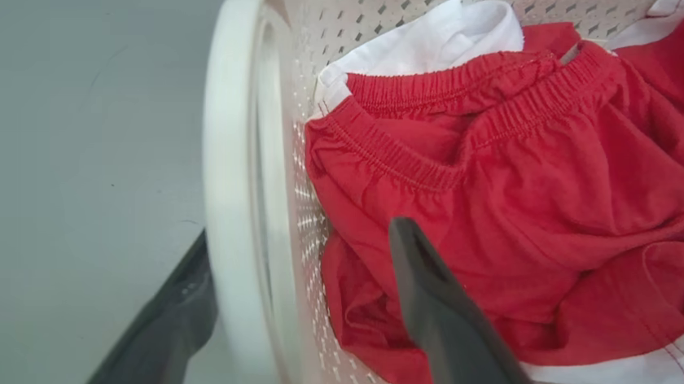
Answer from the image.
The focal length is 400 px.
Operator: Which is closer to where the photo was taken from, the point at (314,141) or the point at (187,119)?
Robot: point at (314,141)
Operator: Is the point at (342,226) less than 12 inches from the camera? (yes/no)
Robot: yes
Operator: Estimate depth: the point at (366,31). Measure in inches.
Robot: 8.1
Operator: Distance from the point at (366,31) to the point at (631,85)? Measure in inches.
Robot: 5.6
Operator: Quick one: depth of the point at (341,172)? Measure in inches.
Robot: 7.8
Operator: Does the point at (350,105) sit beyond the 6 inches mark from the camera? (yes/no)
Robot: yes
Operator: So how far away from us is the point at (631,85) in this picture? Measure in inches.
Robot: 8.5
